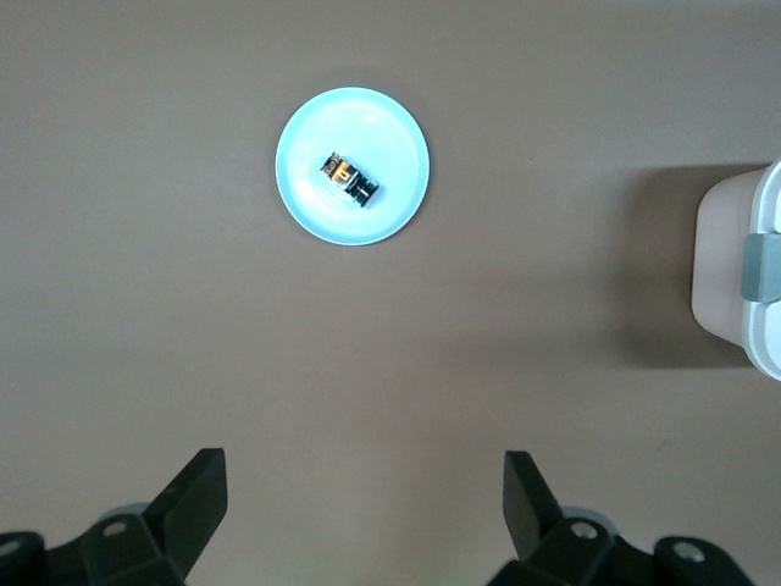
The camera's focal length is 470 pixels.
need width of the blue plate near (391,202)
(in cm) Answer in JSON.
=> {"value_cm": 18.7}
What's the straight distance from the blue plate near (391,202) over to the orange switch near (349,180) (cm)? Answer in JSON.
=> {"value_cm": 6.2}
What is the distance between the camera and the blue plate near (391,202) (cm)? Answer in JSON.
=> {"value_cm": 58.4}
